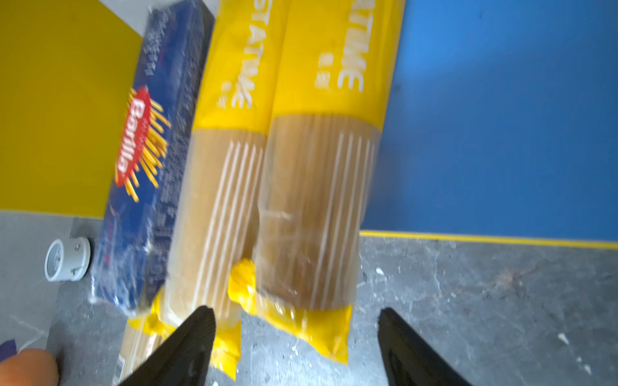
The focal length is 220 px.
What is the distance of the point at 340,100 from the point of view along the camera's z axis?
12.8 centimetres

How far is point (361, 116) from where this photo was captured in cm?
12.5

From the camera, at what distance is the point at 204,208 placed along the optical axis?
0.147m

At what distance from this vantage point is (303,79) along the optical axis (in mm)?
141

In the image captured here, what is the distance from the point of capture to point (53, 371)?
43.4 centimetres

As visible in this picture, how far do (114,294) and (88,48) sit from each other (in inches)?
8.49

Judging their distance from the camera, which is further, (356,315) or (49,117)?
(356,315)

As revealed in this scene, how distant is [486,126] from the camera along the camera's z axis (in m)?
0.128

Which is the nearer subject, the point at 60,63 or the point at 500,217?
the point at 500,217

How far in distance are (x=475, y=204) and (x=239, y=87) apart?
17.1cm

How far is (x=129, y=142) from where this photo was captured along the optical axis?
182 millimetres

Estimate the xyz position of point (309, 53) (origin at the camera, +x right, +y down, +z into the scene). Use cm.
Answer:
(0.9, -8.6, 14.3)

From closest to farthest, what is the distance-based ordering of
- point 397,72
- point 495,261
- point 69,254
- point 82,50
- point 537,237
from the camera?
point 537,237, point 397,72, point 82,50, point 495,261, point 69,254

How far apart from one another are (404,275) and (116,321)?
0.524 metres

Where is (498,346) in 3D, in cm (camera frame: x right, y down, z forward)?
(20.0, 14.1, 21.3)

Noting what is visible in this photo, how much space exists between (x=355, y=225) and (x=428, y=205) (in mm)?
53

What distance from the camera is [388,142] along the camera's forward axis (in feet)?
0.485

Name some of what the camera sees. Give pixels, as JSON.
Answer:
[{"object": "yellow-ended clear spaghetti bag", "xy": [318, 200]}]
